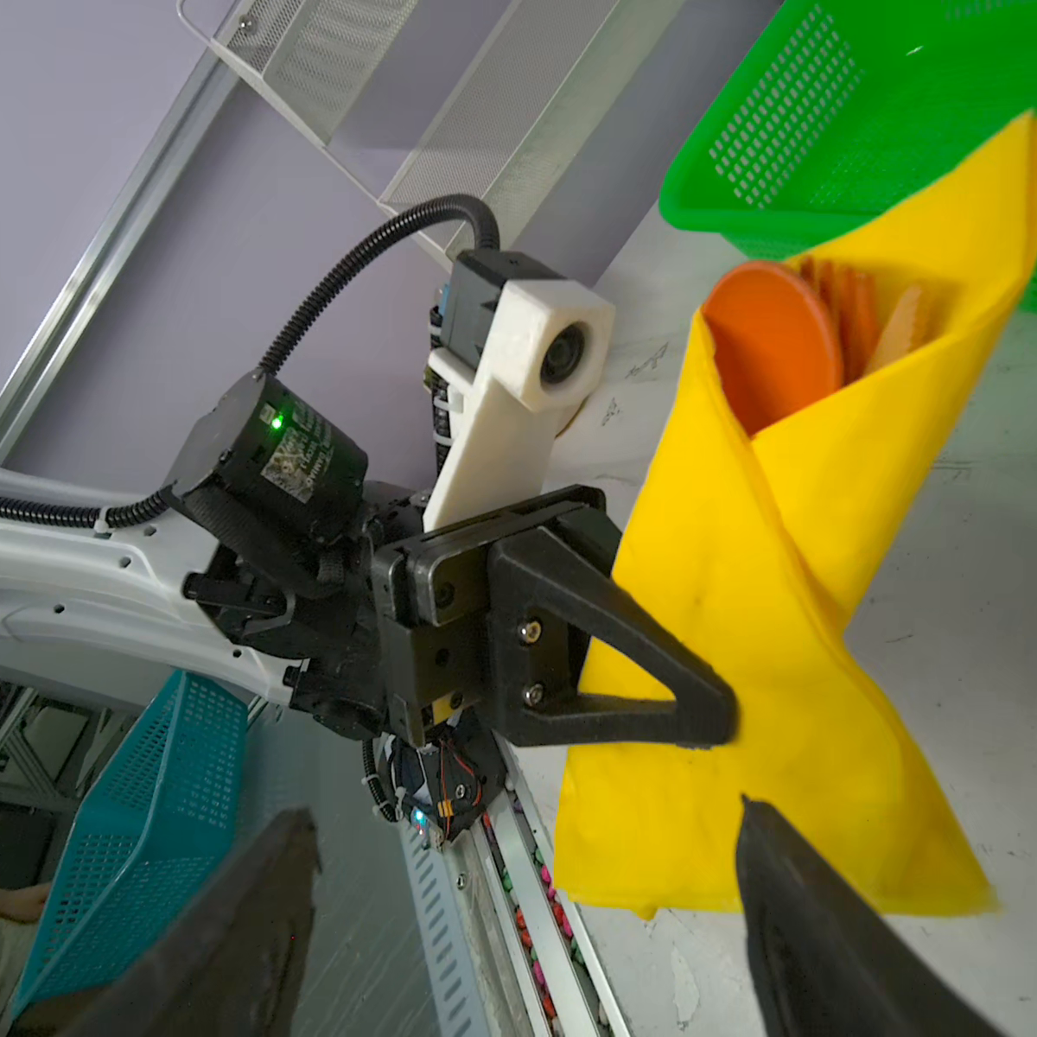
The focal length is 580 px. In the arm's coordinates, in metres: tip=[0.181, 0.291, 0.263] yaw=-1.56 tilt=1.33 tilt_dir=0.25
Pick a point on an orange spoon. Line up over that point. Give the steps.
Orange spoon: at (765, 311)
Where the gripper would land: (950, 979)
Error right in the picture ≈ 0.068 m (measured parallel to the ground, though from here the point appears left of the landing spot)
Error up in the picture ≈ 0.084 m
Picture right, in the arm's axes = (cos(yaw), sin(yaw)) = (cos(-1.56), sin(-1.56)) = (0.011, -1.000)
Picture up, in the arm's axes = (-sin(yaw), cos(yaw)) = (1.000, 0.011)
Move = error right × picture right + error up × picture up = 0.068 × (0.011, -1.000) + 0.084 × (1.000, 0.011) = (0.085, -0.067) m
Target = tip + move = (0.181, 0.291) + (0.085, -0.067) = (0.266, 0.224) m
Distance to move = √(0.085² + (-0.067)²) = 0.108 m
Lined up already (within 0.02 m)? 0.108 ≥ 0.02, so no
